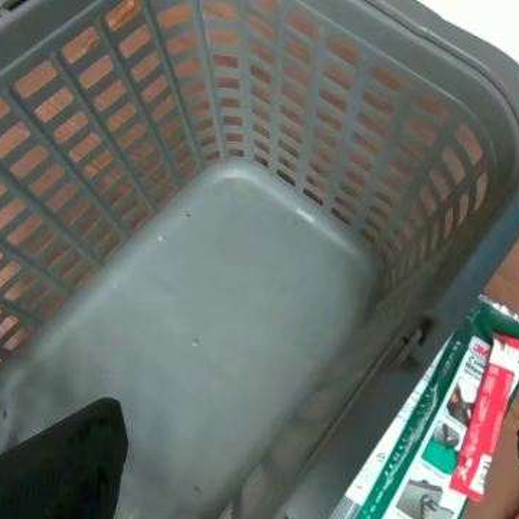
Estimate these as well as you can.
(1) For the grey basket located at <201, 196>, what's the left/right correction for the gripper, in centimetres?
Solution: left by 12.8
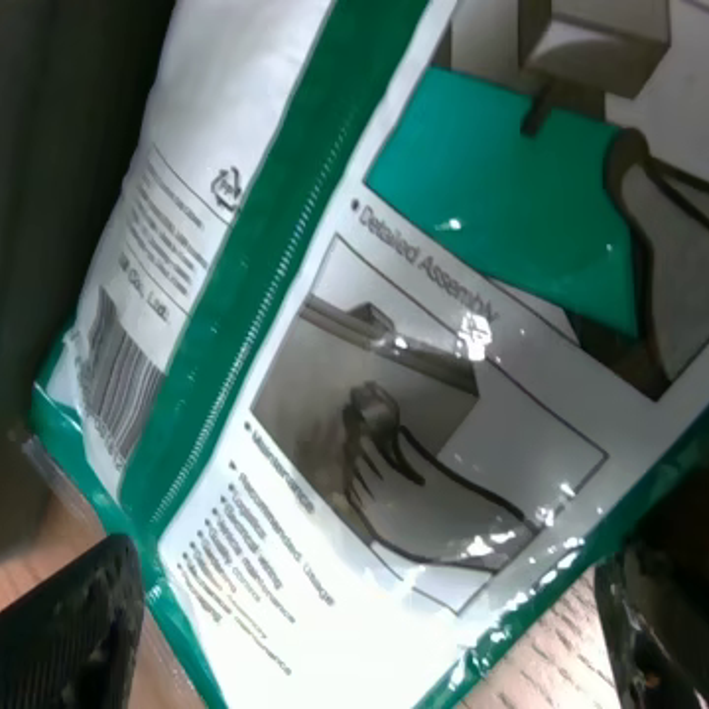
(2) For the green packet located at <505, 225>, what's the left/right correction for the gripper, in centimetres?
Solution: right by 2.1
